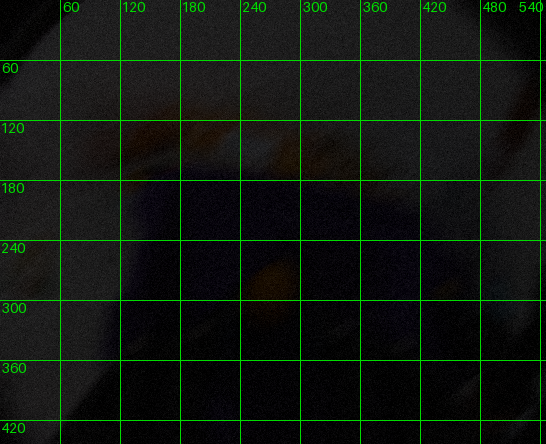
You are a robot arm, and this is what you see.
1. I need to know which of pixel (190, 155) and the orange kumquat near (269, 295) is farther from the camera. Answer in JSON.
{"value": "pixel (190, 155)"}
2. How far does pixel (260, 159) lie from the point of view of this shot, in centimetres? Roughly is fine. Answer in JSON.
{"value_cm": 21}
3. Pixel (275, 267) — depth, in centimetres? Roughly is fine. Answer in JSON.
{"value_cm": 12}
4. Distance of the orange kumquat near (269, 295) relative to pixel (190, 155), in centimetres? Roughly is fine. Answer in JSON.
{"value_cm": 19}
